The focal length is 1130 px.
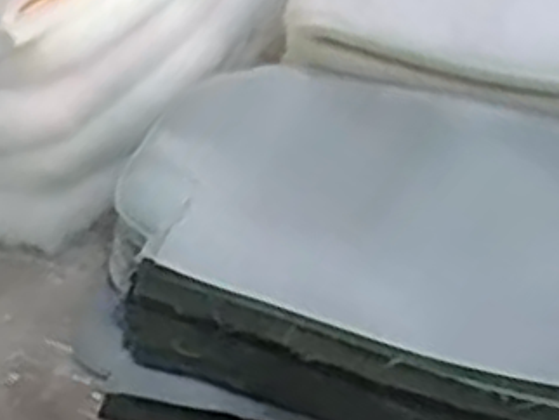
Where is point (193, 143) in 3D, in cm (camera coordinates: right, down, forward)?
(-6.8, -5.2, 89.0)

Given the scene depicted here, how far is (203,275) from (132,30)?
29.3 cm

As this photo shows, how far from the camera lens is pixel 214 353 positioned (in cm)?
85.5

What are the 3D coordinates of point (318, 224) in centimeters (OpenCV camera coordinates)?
(2.8, 1.1, 81.9)

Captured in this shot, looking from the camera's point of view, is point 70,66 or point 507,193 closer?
point 507,193

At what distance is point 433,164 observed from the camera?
85.7cm

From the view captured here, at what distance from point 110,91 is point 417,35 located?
29.8cm

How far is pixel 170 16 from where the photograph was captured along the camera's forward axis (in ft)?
3.45

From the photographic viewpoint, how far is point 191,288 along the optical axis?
0.82 meters

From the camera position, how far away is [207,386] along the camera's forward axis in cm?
87.5

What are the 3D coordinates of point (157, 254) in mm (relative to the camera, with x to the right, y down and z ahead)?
(-91, 33, 837)

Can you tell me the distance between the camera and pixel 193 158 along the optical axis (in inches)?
34.70

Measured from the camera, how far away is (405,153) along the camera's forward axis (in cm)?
85.6

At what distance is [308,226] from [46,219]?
0.29m

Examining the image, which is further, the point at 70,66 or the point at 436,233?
the point at 70,66

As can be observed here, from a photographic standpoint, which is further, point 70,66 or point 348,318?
point 70,66

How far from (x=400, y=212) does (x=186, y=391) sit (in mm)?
221

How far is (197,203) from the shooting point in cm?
85.3

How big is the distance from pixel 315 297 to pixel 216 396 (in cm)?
13.4

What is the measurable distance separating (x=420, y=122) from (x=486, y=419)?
237 millimetres

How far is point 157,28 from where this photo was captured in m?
1.04
